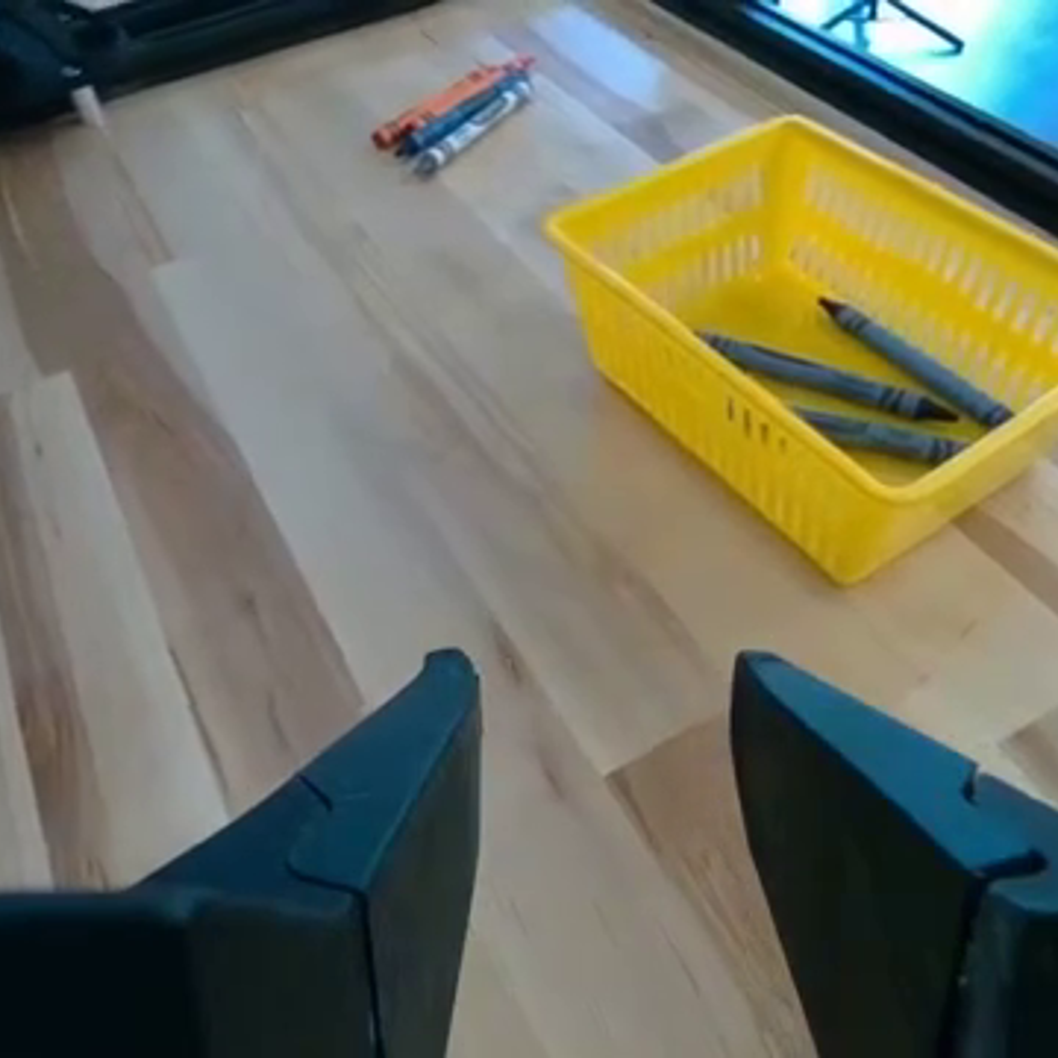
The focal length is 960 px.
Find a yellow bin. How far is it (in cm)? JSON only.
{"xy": [783, 218], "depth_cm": 35.2}
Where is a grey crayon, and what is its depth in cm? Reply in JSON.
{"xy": [944, 383], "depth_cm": 31.4}
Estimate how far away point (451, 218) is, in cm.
41.5
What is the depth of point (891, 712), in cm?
25.1
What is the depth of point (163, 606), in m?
0.289
